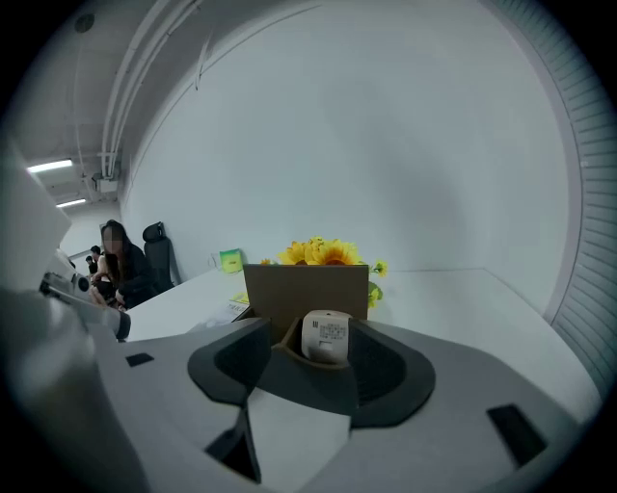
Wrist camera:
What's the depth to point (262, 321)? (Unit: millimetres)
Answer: 88 mm.
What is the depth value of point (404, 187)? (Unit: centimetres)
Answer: 36.1 cm.
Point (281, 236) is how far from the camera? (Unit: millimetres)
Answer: 556 mm.
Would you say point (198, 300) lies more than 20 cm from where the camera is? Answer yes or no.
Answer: Yes.
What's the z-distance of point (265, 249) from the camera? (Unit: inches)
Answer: 23.7 in.
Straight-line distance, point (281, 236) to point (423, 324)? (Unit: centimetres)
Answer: 51.0 cm.
